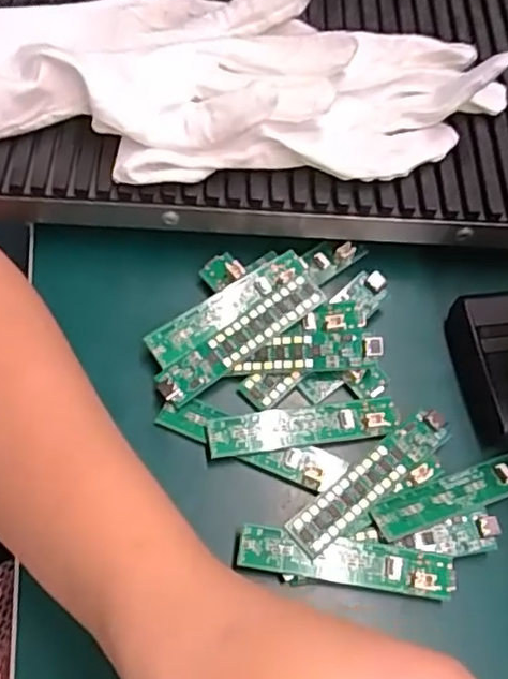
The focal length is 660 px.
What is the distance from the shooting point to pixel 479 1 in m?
0.393

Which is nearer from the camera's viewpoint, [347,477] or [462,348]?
[347,477]

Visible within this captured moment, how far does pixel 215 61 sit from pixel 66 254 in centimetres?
11.0

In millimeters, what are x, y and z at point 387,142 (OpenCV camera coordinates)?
(59, -87, 311)

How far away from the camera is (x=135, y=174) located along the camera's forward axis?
0.961 ft

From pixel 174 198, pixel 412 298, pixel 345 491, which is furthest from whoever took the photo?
pixel 412 298

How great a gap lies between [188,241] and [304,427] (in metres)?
0.106

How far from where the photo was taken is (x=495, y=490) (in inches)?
10.94

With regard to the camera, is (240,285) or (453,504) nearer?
(453,504)

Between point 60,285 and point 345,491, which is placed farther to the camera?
point 60,285

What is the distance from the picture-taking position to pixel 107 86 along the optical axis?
0.290 m

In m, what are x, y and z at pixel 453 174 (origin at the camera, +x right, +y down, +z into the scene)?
(0.091, -0.075, 0.319)

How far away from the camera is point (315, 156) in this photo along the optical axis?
0.303m

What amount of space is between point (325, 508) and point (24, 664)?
129 millimetres

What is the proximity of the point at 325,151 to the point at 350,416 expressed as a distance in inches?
4.65

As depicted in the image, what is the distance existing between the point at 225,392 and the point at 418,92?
165 mm

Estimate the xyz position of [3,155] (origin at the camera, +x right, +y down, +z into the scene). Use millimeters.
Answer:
(-113, -83, 302)

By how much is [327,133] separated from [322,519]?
17.2 cm

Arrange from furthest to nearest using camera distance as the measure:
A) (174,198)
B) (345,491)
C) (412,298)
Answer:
(412,298) → (174,198) → (345,491)

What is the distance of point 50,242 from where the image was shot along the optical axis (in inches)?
12.39

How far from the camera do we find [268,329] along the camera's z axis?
298 millimetres

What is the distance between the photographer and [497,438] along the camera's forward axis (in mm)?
294

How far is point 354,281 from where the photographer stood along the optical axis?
0.318 m
